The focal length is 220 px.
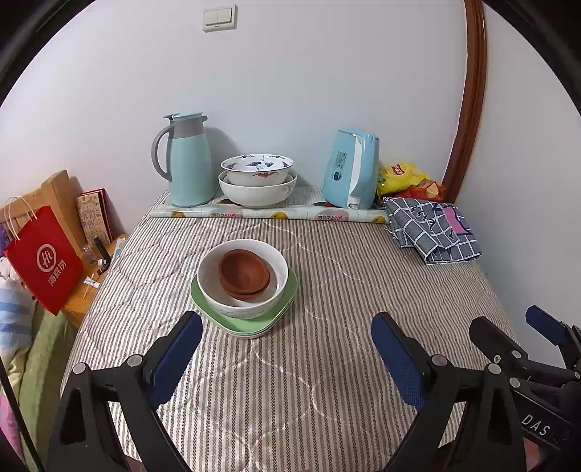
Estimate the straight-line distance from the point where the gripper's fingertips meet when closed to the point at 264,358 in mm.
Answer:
179

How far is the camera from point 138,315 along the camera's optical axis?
11.69 inches

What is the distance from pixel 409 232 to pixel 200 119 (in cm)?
55.4

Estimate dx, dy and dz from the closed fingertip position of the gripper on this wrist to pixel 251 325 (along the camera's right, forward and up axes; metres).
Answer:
(-0.045, 0.143, -0.059)

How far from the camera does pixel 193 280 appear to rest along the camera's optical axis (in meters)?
0.311

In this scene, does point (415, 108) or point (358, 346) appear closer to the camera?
point (358, 346)

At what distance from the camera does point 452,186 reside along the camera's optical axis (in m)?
0.629

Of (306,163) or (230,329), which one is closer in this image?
(230,329)

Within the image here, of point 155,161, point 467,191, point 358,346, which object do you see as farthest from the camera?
point 467,191

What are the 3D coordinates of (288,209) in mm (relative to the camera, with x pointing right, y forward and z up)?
(3, 506, 99)

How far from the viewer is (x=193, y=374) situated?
243mm

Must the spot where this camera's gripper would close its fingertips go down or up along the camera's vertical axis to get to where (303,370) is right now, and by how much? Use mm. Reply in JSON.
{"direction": "down", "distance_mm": 120}

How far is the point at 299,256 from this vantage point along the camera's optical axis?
42.6 centimetres

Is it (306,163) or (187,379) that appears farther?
(306,163)

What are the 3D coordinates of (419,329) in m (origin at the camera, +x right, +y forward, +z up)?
(0.223, 0.310, -0.128)

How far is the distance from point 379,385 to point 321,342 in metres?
0.104

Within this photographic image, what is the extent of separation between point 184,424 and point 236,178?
0.473m

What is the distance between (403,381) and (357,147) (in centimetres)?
50.0

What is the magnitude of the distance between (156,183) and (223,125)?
0.295 metres

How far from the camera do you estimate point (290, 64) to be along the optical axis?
0.434 metres

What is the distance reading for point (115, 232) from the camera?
2.335ft

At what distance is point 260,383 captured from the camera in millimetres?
245

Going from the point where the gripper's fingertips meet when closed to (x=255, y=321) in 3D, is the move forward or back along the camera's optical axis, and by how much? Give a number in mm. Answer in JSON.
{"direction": "forward", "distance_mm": 147}

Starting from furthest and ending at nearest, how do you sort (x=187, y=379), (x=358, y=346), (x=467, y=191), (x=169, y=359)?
(x=467, y=191)
(x=358, y=346)
(x=187, y=379)
(x=169, y=359)

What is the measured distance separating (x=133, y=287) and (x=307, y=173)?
552 millimetres

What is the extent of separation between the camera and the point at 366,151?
42.0cm

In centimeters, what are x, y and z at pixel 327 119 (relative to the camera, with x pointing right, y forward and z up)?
(11.4, 54.1, 37.2)
